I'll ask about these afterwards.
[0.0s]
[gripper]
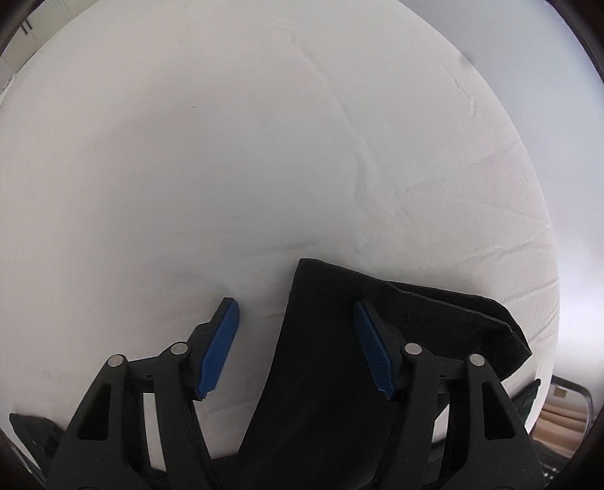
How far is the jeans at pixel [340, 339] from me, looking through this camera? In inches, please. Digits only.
4.6
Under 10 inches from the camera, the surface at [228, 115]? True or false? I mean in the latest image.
true
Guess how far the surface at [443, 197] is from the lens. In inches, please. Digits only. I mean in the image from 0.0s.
5.5
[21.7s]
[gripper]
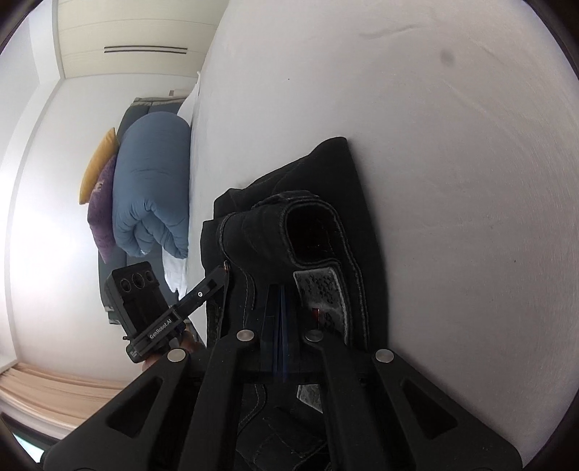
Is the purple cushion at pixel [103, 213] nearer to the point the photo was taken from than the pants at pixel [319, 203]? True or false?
false
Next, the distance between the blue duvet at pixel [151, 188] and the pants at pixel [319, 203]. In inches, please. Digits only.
31.2
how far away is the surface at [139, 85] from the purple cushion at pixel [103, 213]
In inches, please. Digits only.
75.6
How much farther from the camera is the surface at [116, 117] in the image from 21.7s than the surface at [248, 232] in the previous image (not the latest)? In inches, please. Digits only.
54.1
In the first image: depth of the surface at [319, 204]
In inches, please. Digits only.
5.5
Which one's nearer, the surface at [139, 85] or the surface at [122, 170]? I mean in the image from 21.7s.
surface at [122, 170]
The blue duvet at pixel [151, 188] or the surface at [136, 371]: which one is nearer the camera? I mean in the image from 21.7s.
blue duvet at pixel [151, 188]
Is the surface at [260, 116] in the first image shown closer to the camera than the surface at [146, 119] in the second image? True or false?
true
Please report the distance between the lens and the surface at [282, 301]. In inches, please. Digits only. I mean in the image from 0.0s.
5.3
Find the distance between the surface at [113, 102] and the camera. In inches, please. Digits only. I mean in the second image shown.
58.4
